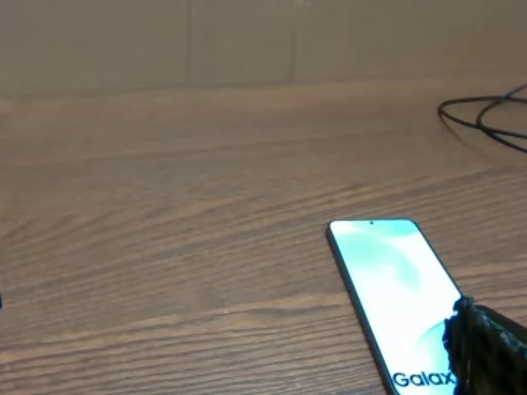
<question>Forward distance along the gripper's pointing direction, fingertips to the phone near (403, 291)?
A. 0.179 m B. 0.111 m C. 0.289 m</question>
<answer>A</answer>
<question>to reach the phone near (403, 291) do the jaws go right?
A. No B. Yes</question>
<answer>B</answer>
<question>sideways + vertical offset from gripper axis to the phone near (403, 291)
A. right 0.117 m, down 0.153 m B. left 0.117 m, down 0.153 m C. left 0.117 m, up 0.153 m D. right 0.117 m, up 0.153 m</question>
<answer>A</answer>
